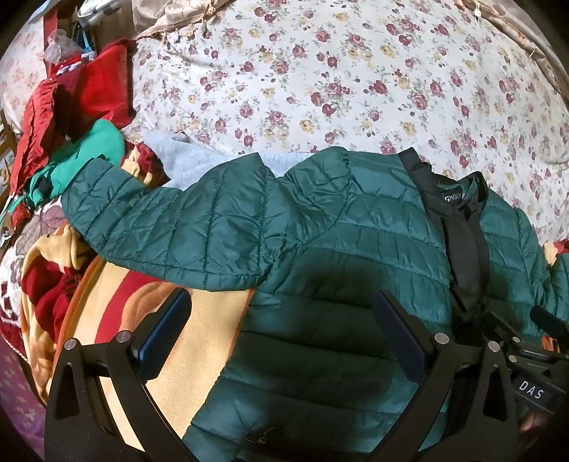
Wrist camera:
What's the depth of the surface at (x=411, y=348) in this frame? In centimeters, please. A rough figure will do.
6
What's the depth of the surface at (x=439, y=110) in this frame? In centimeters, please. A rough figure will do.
26
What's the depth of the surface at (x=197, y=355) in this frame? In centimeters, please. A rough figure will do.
17
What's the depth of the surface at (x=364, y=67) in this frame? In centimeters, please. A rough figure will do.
27
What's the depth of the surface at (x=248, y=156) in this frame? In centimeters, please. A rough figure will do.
25
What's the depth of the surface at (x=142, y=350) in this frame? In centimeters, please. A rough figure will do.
6
